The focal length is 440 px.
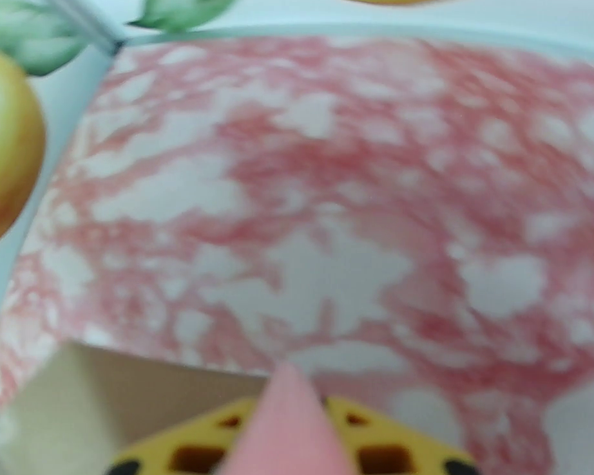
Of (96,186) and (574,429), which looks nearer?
(574,429)

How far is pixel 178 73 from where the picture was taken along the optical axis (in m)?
0.418

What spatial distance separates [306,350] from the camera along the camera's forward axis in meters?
0.261

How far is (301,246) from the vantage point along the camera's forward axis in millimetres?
287

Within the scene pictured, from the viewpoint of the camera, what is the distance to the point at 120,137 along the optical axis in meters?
0.423

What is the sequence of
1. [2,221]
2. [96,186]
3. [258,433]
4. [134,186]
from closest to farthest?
[258,433] < [134,186] < [96,186] < [2,221]

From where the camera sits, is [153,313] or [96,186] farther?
[96,186]

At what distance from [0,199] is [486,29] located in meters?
0.607

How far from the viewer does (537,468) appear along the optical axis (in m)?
0.177

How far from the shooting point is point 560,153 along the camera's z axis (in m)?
0.227

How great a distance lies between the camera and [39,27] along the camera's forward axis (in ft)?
1.485

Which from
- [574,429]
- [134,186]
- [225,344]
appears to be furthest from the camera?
[134,186]

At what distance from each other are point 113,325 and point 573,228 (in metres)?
0.353

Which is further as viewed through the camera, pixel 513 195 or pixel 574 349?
pixel 513 195

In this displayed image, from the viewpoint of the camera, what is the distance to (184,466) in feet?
0.209

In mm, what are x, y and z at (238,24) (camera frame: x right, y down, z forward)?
(-64, -229, 419)

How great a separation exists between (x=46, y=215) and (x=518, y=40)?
51.9cm

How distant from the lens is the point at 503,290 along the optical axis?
22.1 centimetres

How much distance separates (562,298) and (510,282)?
3.4cm

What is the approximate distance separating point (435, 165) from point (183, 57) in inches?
12.02

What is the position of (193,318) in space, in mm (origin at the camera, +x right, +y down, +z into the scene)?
(-75, 60, 305)

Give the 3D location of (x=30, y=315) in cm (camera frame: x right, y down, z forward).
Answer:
(-29.6, 9.2, 40.1)

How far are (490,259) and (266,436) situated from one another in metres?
0.198
